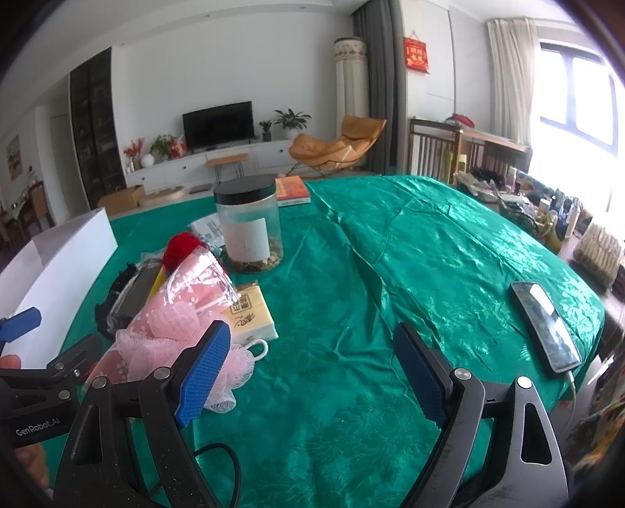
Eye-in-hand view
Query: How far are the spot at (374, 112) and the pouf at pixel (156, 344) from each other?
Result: About 285 cm apart.
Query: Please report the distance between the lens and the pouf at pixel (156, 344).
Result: I'd estimate 14 cm.
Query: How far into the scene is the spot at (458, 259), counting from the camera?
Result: That's 33 cm.
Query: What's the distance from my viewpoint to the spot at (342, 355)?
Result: It's about 21 cm away.
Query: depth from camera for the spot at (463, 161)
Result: 176 cm.
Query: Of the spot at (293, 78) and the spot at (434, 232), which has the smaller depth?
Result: The spot at (434, 232).
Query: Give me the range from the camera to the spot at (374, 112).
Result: Roughly 227 cm from the viewpoint.
